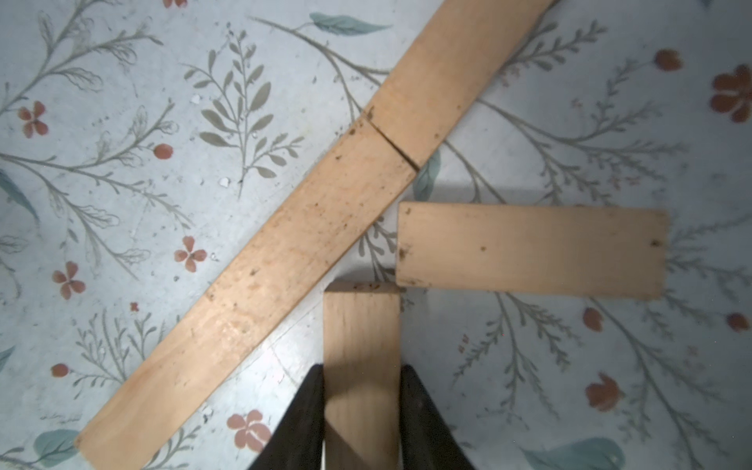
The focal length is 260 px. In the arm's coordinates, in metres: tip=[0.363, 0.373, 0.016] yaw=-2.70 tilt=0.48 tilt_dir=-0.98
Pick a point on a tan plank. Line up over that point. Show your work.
Tan plank: pixel (360, 326)
Where the gripper would land: (365, 380)
Offset right in the image ~ -0.001 m
Offset up in the image ~ 0.023 m
Image right, in the arm's axes = (cos(yaw), sin(yaw)) = (cos(-2.70), sin(-2.70)) = (-0.904, -0.427)
Image up, in the arm's axes = (-sin(yaw), cos(yaw)) = (0.427, -0.904)
Move = offset right * image right + offset up * image up = -0.001 * (-0.904, -0.427) + 0.023 * (0.427, -0.904) = (0.011, -0.020) m
New position = tip + move = (0.363, 0.373) + (0.011, -0.020) = (0.374, 0.353) m
Distance to move = sqrt(0.011**2 + (-0.020)**2) = 0.023 m
Lined up before the move (within 0.02 m)? 0.023 >= 0.02, so no
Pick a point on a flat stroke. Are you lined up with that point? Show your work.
Flat stroke: pixel (528, 252)
Where the gripper would land: (365, 380)
Offset right in the image ~ 0.050 m
Offset up in the image ~ 0.044 m
Image right, in the arm's axes = (cos(yaw), sin(yaw)) = (cos(-2.70), sin(-2.70)) = (-0.904, -0.427)
Image up, in the arm's axes = (-sin(yaw), cos(yaw)) = (0.427, -0.904)
Move = offset right * image right + offset up * image up = 0.050 * (-0.904, -0.427) + 0.044 * (0.427, -0.904) = (-0.026, -0.061) m
New position = tip + move = (0.363, 0.373) + (-0.026, -0.061) = (0.337, 0.312) m
Distance to move = sqrt((-0.026)**2 + (-0.061)**2) = 0.066 m
Lined up (within 0.02 m)? 0.066 >= 0.02, so no
